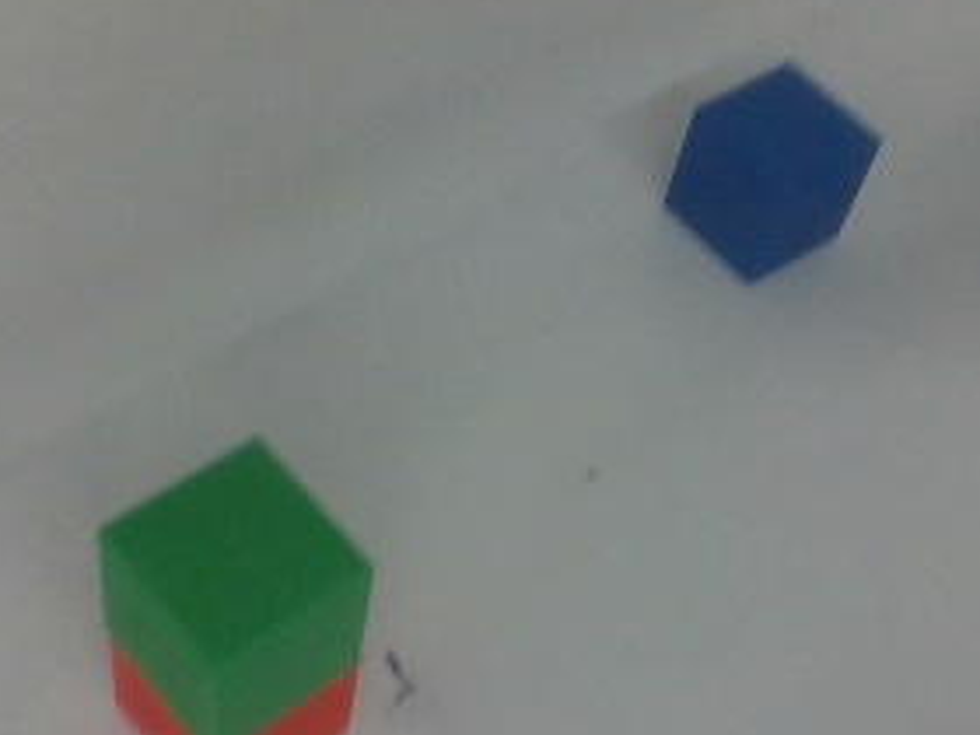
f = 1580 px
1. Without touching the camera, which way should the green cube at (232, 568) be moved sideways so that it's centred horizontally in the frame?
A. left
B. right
B
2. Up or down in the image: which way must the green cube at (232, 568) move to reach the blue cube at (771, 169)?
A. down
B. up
B
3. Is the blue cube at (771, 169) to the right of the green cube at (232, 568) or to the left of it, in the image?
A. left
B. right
B
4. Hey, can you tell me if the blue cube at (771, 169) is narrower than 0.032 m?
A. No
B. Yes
A
